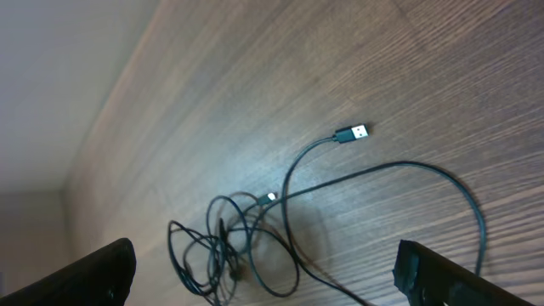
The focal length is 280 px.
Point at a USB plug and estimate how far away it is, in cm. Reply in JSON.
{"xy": [353, 133], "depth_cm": 26.3}
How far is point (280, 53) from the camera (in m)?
0.325
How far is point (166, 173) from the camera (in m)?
0.496
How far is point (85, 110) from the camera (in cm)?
68.3
